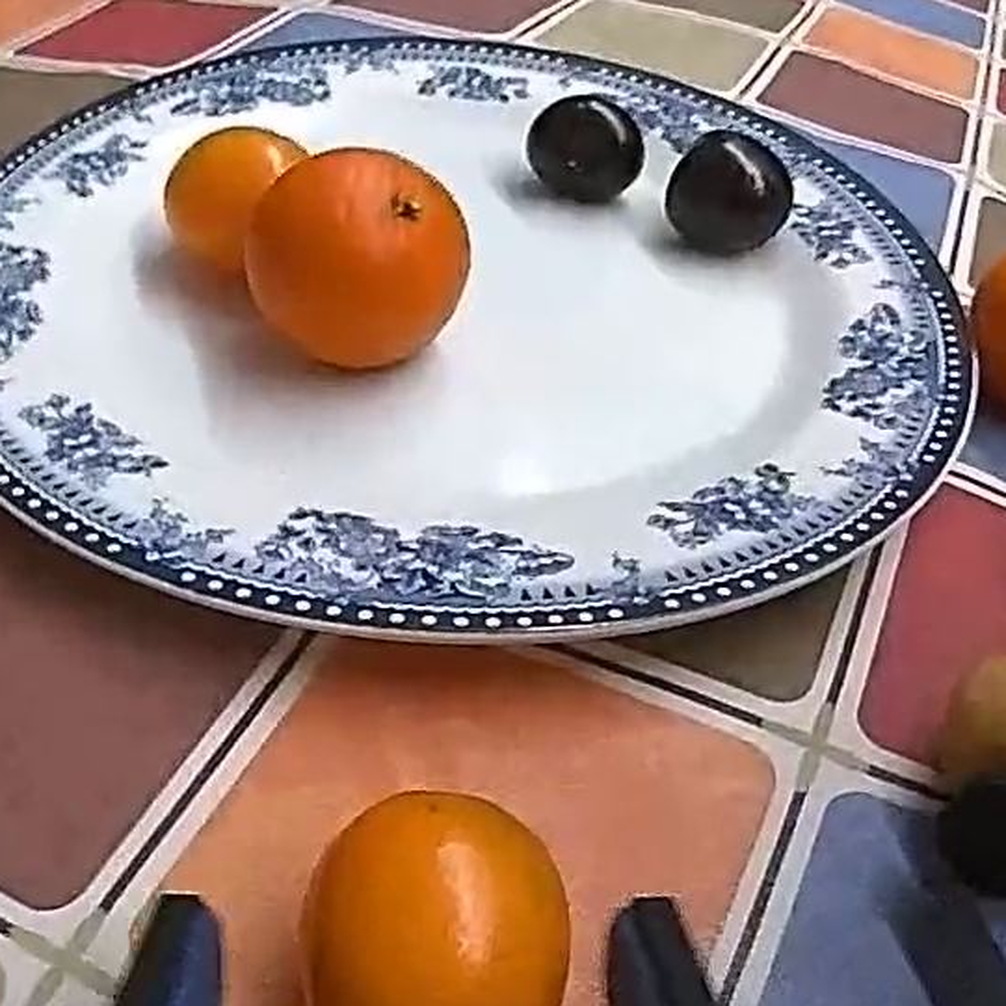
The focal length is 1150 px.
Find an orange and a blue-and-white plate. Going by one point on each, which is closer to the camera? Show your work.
Orange: pixel (430, 913), depth ≈ 11.4 cm
Blue-and-white plate: pixel (636, 436), depth ≈ 19.9 cm
Compare the depths: 11.4 < 19.9
Closer: orange
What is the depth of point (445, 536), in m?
0.172
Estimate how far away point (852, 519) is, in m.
0.173
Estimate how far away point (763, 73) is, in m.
0.333
